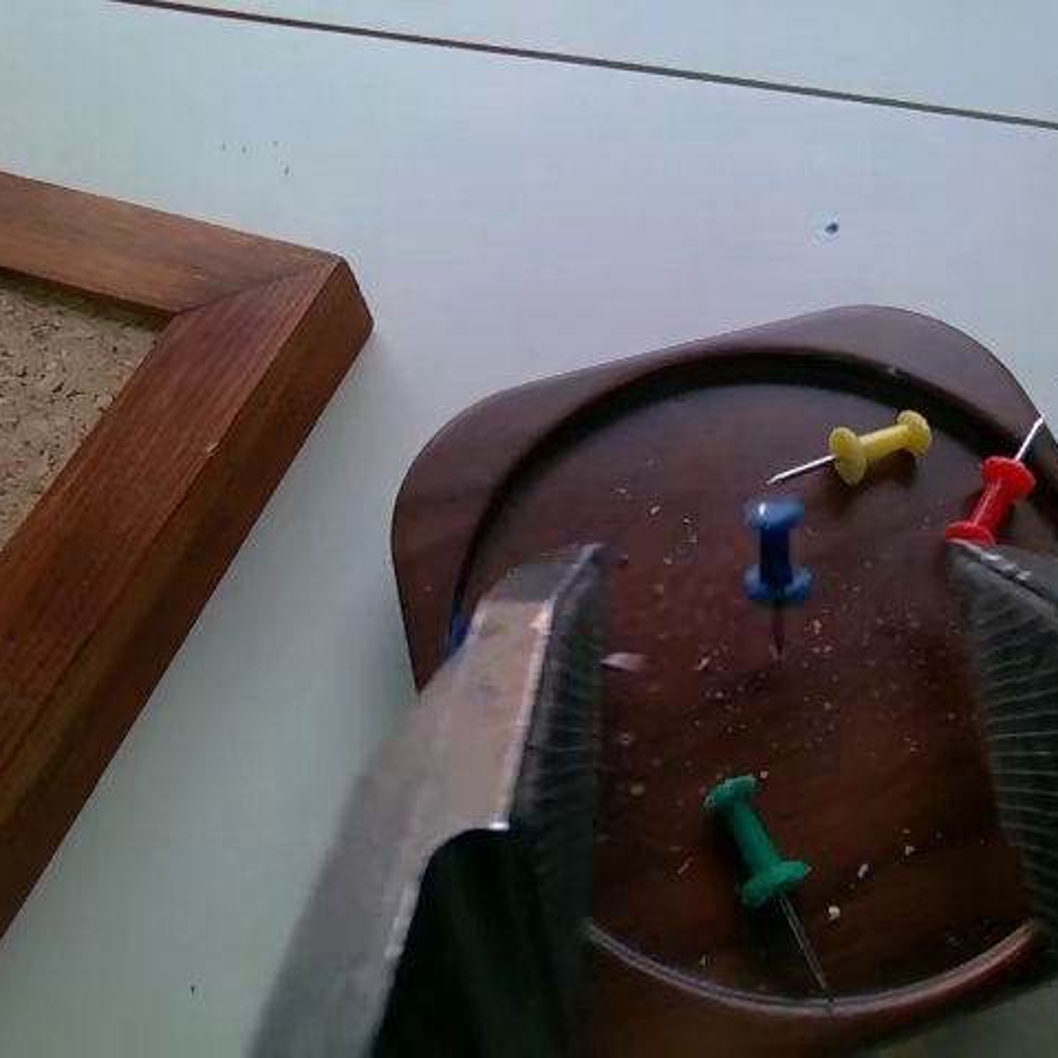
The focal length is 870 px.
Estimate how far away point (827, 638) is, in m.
0.118
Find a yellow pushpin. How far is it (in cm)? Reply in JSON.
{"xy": [851, 450], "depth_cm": 12.5}
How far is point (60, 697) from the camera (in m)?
0.109
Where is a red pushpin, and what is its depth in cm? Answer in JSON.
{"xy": [1008, 479], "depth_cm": 12.3}
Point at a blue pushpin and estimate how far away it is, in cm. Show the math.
Location: (779, 585)
Endpoints: (779, 497), (779, 657)
Size in the image = 657 - 497 = 160 px
Real size ≈ 2.3 cm
Depth = focal length × real size / size in the image = 870 × 2.3 / 160 = 12.5 cm
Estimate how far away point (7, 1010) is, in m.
0.101
